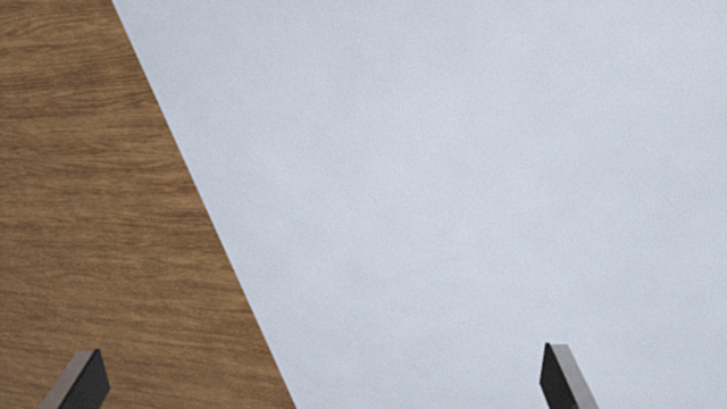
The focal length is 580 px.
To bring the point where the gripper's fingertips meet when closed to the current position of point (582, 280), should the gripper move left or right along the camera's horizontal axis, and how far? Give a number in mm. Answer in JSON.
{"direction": "right", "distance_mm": 177}

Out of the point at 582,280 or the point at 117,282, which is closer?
the point at 582,280

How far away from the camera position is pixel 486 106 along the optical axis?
0.38 m

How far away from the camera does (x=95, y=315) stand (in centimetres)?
228.3

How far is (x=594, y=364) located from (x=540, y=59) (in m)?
0.28

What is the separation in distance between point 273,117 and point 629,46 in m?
0.25

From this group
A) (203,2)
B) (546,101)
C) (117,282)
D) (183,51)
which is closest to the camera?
(546,101)

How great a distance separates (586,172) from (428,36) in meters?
0.14

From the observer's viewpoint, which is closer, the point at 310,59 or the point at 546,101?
the point at 546,101

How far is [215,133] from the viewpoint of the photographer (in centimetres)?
46.8

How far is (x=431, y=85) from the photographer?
384 millimetres

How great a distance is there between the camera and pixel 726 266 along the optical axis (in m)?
0.40

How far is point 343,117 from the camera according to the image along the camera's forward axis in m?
0.42

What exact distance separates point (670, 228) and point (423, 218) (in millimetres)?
174

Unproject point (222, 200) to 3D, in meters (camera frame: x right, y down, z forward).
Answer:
(-0.126, -0.004, 0.514)

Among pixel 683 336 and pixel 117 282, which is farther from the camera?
pixel 117 282

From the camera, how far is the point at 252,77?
1.390 feet

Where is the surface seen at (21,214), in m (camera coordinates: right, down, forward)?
(-1.194, 0.034, 2.012)

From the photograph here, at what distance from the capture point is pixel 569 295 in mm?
458

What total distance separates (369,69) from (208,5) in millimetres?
121

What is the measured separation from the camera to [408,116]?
40.3cm

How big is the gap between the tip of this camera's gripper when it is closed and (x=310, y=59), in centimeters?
30.8

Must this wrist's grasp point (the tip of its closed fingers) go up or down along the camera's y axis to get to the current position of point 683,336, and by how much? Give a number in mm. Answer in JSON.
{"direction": "down", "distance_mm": 68}

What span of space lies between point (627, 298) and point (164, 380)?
235.4 cm

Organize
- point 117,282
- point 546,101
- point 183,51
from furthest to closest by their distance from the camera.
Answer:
point 117,282
point 183,51
point 546,101

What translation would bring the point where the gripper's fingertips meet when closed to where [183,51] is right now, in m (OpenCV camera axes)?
(-0.125, -0.148, 0.304)

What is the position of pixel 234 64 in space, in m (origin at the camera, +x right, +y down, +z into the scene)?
(-0.094, -0.102, 0.421)
